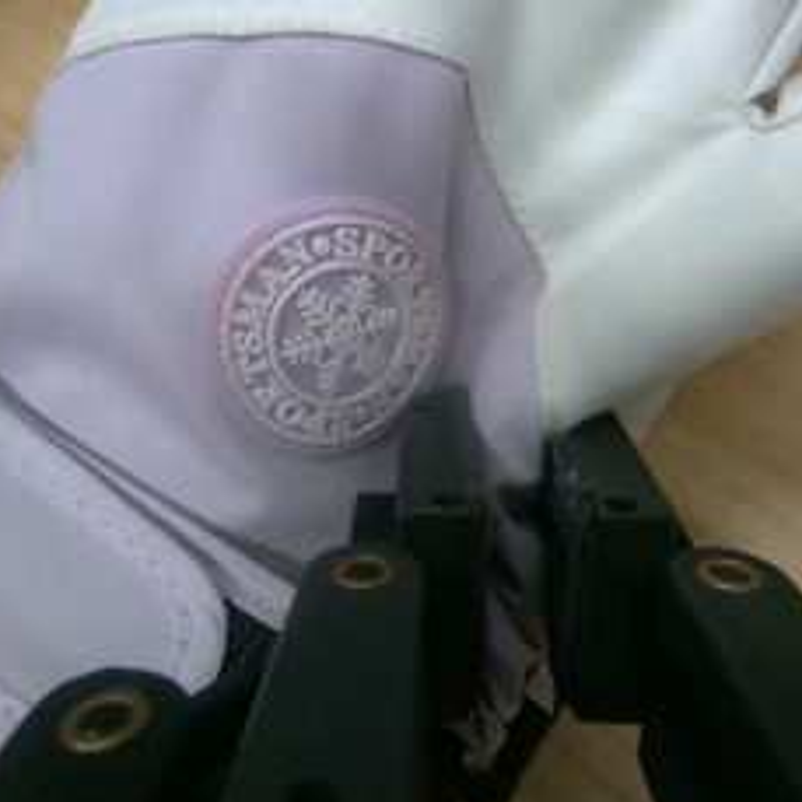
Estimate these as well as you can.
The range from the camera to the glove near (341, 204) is 9cm.
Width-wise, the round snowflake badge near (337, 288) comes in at 3cm.
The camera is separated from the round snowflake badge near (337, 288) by 9cm.
